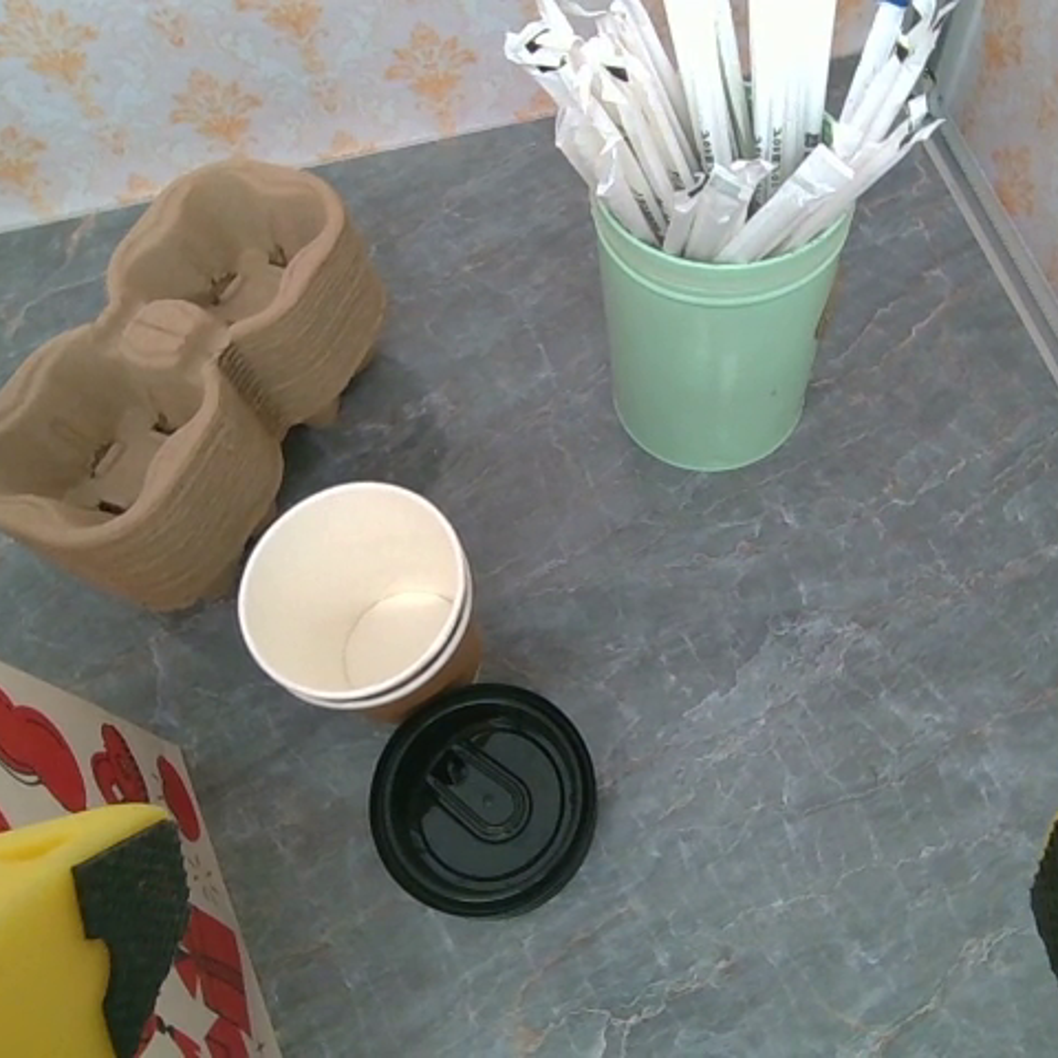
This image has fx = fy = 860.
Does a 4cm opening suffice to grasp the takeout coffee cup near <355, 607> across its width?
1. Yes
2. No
2
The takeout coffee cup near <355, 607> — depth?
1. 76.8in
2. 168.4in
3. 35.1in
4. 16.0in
4
